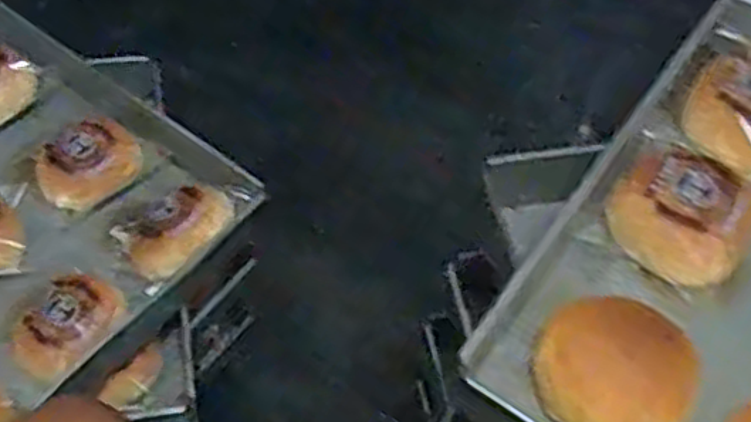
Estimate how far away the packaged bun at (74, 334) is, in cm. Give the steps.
Edges: (18, 365), (109, 283)
Actual size ≈ 10.1 cm
Size in pixels = √((109 − 18)² + (365 − 283)²) = 122 px
Focal length ≈ 910 px
Distance = focal length × actual size / size in pixels = 910 × 10.1 / 122 = 75.3 cm
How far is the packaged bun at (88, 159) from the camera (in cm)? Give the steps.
Edges: (41, 194), (131, 133)
Actual size ≈ 10.1 cm
Size in pixels = √((131 − 41)² + (194 − 133)²) = 109 px
Distance = focal length × actual size / size in pixels = 910 × 10.1 / 109 = 84.3 cm
